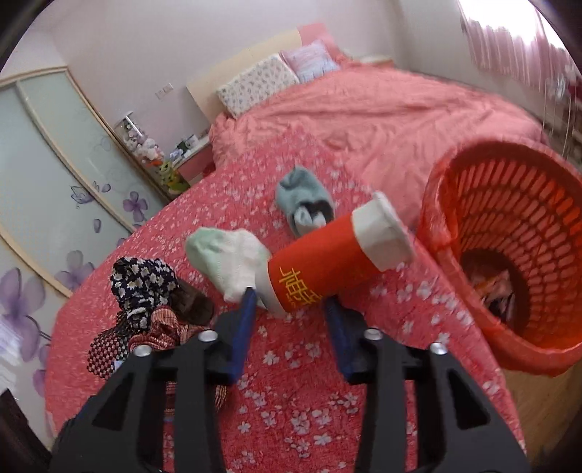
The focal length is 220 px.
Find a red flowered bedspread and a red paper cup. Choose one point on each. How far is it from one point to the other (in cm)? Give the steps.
Red flowered bedspread: at (291, 414), depth ≈ 10.6 cm
Red paper cup: at (368, 242), depth ≈ 9.8 cm
Offset in the image plane ≈ 11.2 cm
Depth offset = 10.6 − 9.8 = 0.8 cm
Total distance = √(offset in the image plane² + depth offset²) = √(11.2² + 0.8²) = 11.2 cm
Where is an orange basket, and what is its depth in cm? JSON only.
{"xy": [475, 196], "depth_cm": 23.1}
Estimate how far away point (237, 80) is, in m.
1.523
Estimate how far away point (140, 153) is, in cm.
161.9
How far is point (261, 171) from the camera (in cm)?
30.1
